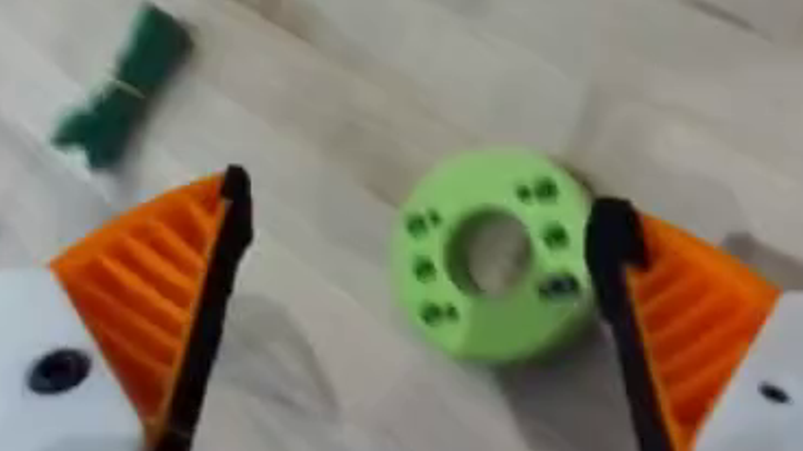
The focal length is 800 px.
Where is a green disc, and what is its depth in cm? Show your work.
Location: (494, 327)
Opposite edges: (489, 151), (493, 362)
Span in pixels = √((493 - 489)² + (362 - 151)²) = 211 px
True span ≈ 8.4 cm
Distance from the camera = focal length × true span / span in pixels = 800 × 8.4 / 211 = 31.8 cm
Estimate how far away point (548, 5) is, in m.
0.343
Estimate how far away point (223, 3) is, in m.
0.438
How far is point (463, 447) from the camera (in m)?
0.328
